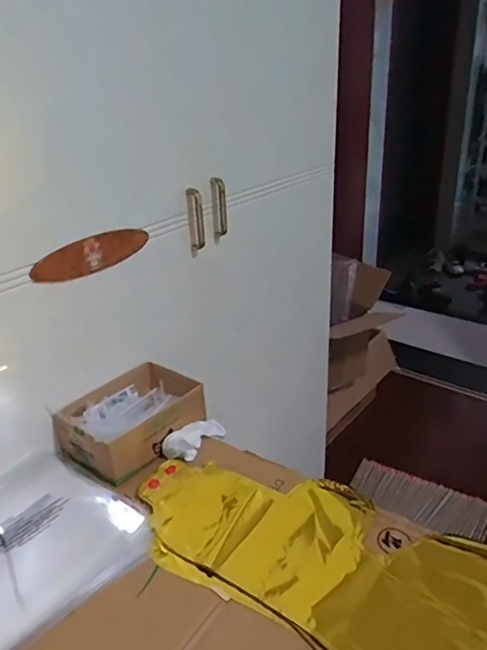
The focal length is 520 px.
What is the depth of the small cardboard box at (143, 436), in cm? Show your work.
Edge pixels: (73, 460), (197, 381)
Physical size ≈ 21.7 cm
Size in the image = √((197 - 73)² + (460 - 381)²) = 147 px
Distance = focal length · physical size / size in the image = 520 · 21.7 / 147 = 76.8 cm
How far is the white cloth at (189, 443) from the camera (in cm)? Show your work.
Edge pixels: (166, 458), (216, 421)
Physical size ≈ 9.1 cm
Size in the image = √((216 - 166)² + (458 - 421)²) = 62 px
Distance = focal length · physical size / size in the image = 520 · 9.1 / 62 = 76.3 cm
